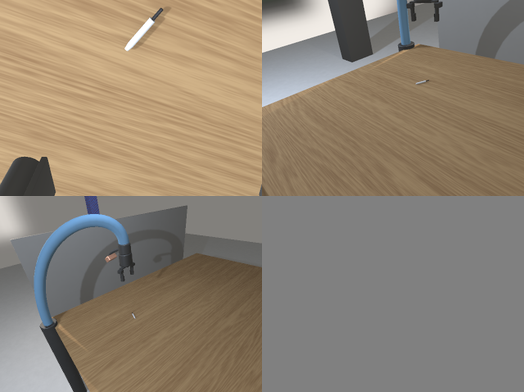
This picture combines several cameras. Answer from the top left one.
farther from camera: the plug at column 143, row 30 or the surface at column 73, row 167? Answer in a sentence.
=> Comparing how far the plug at column 143, row 30 and the surface at column 73, row 167 are from the camera, the farther is the surface at column 73, row 167.
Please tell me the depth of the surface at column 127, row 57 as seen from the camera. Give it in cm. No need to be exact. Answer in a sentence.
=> From the viewpoint of this photo, the surface at column 127, row 57 is 34 cm away.
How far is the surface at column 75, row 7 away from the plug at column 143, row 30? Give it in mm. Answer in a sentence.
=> The 3D distance between the surface at column 75, row 7 and the plug at column 143, row 30 comes to 69 mm.
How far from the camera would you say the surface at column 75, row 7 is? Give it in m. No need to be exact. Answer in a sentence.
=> The distance from the camera to the surface at column 75, row 7 is 0.32 m.
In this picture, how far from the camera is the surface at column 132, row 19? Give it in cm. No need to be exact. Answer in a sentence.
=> The distance between the lens and the surface at column 132, row 19 is 32 cm.
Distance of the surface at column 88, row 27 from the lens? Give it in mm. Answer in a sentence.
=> The estimated depth of the surface at column 88, row 27 from the camera is 331 mm.
